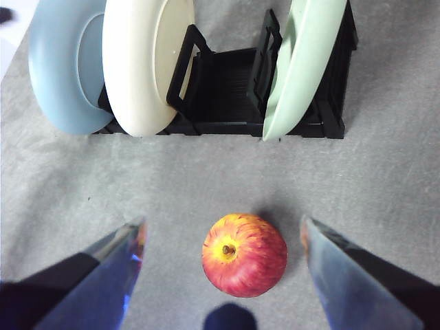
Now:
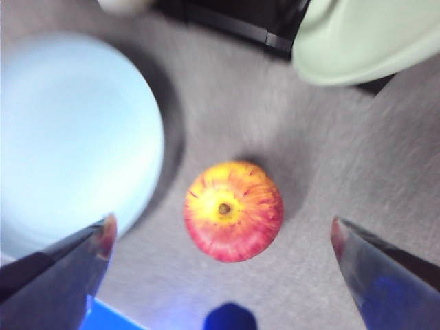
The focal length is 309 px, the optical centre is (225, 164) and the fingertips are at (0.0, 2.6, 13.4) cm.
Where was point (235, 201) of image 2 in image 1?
[232, 241]
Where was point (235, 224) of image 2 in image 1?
[235, 259]
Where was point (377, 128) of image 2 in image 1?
[352, 162]
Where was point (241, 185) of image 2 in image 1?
[233, 227]
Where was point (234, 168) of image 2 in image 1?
[228, 217]
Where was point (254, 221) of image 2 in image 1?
[247, 251]
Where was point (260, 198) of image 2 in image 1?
[248, 233]
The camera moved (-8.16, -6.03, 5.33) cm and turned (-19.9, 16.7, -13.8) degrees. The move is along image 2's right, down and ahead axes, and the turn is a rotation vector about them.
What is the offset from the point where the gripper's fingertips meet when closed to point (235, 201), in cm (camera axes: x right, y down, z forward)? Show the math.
Same point in image 1: (232, 241)
Lens distortion: small
Without the rotation = (232, 241) rotated by (19.9, -16.7, 13.8) degrees = (135, 121)
Shift in x = 135 − 235 = -100 px
Pixels from centre = 135 − 225 = -90 px
Depth = (focal length × move right − pixels from centre × move ahead) ÷ shift = (309 × (-8.16) − (-90) × 5.33) ÷ (-100) = (-2521.44 − (-479.7)) ÷ (-100) = -2041.74 ÷ (-100) = 20.4 cm
Right of the camera = (x − centre x) × depth ÷ focal length = (235 − 225) × 20.4 ÷ 309 = 0.7 cm
Down from the camera = (y − centre y) × depth ÷ focal length = (201 − 164) × 20.4 ÷ 309 = 2.4 cm
Offset = (right, down, depth) − fingertips = (0.7, 2.4, 20.4) − (0.0, 2.6, 13.4) = (0.7, -0.2, 7.0) cm
Between the fingers? no
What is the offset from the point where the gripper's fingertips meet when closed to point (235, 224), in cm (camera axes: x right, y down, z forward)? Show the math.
Same point in image 1: (235, 259)
Lens distortion: small
Without the rotation = (235, 259) rotated by (19.9, -16.7, 13.8) degrees = (134, 139)
Shift in x = 134 − 235 = -101 px
Pixels from centre = 134 − 225 = -91 px
Depth = (focal length × move right − pixels from centre × move ahead) ÷ shift = (309 × (-8.16) − (-91) × 5.33) ÷ (-101) = (-2521.44 − (-485.03)) ÷ (-101) = -2036.41 ÷ (-101) = 20.2 cm
Right of the camera = (x − centre x) × depth ÷ focal length = (235 − 225) × 20.2 ÷ 309 = 0.7 cm
Down from the camera = (y − centre y) × depth ÷ focal length = (224 − 164) × 20.2 ÷ 309 = 3.9 cm
Offset = (right, down, depth) − fingertips = (0.7, 3.9, 20.2) − (0.0, 2.6, 13.4) = (0.7, 1.3, 6.8) cm
Between the fingers? no
